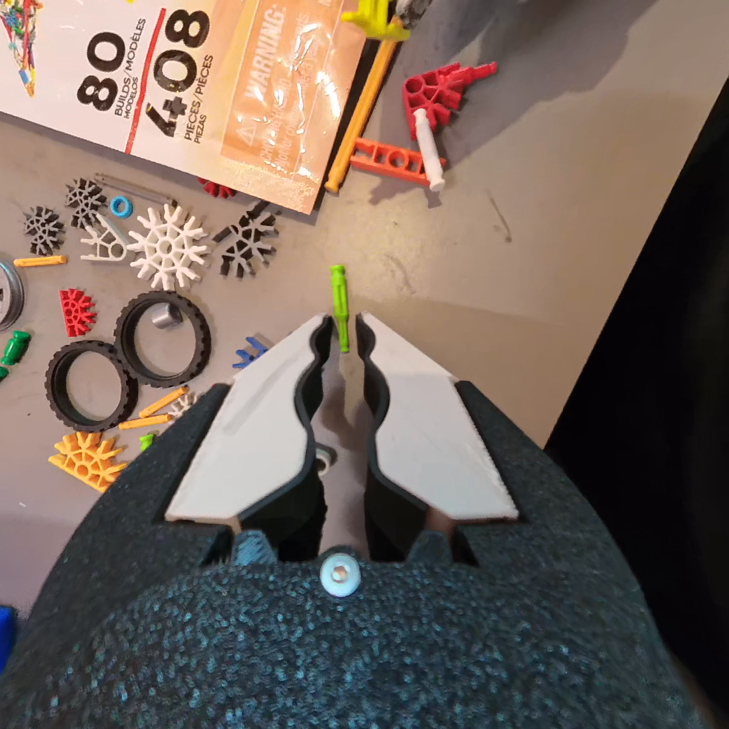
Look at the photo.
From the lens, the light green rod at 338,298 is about 148 mm away.
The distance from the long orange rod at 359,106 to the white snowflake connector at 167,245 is 103 mm.
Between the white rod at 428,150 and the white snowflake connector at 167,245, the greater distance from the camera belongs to the white snowflake connector.
